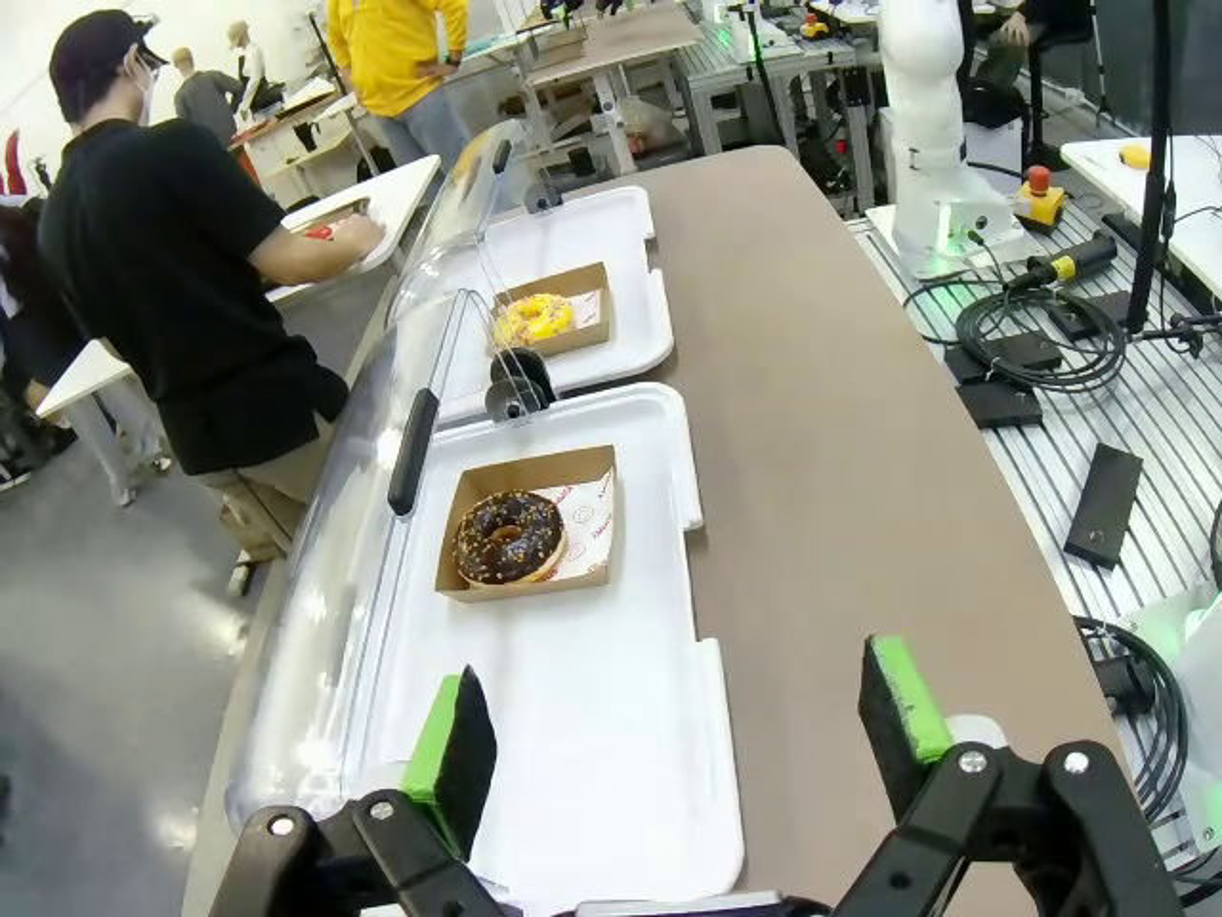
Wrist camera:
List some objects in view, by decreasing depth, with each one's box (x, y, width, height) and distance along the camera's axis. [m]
1. cardboard box: [220, 499, 63, 63]; 2.020 m
2. white plastic tray: [439, 187, 235, 237]; 0.923 m
3. cardboard box: [495, 262, 120, 95]; 0.816 m
4. yellow donut: [498, 294, 75, 50]; 0.758 m
5. black rectangular bar: [1048, 292, 82, 50]; 0.754 m
6. black rectangular bar: [943, 332, 119, 52]; 0.744 m
7. black rectangular bar: [957, 382, 86, 48]; 0.706 m
8. cardboard box: [435, 445, 187, 159]; 0.569 m
9. black rectangular bar: [1064, 443, 80, 126]; 0.559 m
10. chocolate donut: [453, 491, 114, 95]; 0.542 m
11. white plastic tray: [344, 384, 399, 531]; 0.407 m
12. clear plastic cover: [227, 122, 304, 705]; 0.308 m

